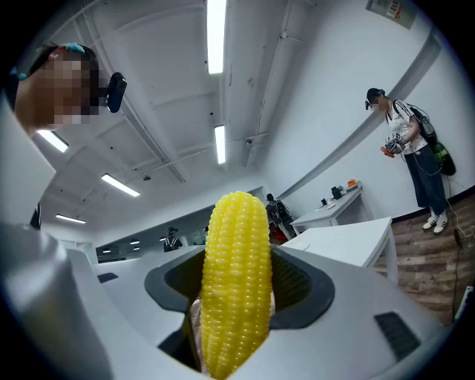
Depth to pixel [326, 230], please. (in metres)
=> 0.74
How far into the scene is pixel [276, 213], counting from the camera? (in metres)
=> 2.84
How far from the camera would you say pixel [262, 179] is? (in metres)
=> 4.25
I want to know how far pixel [193, 188] is from the camera. (in metres)
=> 3.86
